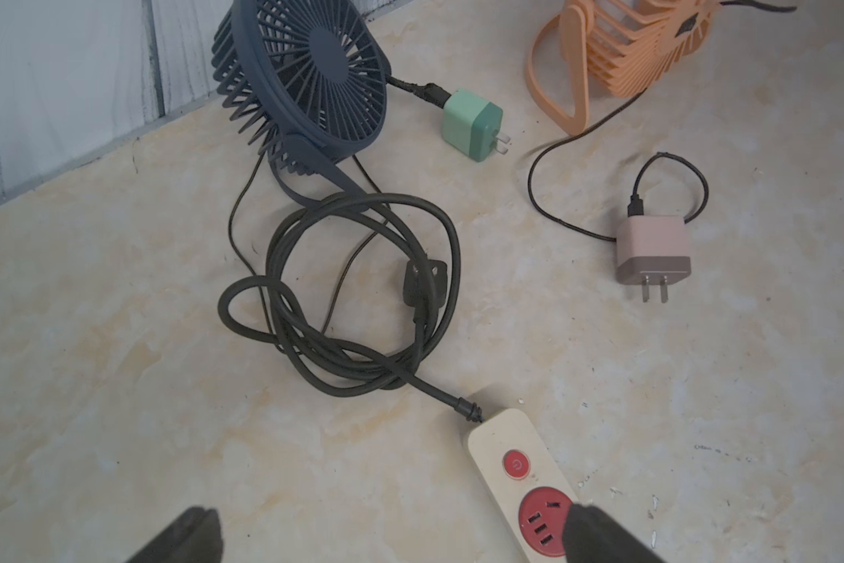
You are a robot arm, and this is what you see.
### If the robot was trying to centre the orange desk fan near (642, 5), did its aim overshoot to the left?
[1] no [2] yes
[2] yes

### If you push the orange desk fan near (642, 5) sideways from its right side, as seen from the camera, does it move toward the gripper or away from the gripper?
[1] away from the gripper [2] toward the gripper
[2] toward the gripper

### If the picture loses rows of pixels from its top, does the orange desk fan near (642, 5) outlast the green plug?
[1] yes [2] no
[2] no

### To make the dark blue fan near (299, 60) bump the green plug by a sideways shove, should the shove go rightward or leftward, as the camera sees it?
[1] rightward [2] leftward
[1] rightward

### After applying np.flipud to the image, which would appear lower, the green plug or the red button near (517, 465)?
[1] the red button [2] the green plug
[2] the green plug

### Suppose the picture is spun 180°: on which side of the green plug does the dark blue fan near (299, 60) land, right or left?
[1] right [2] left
[1] right

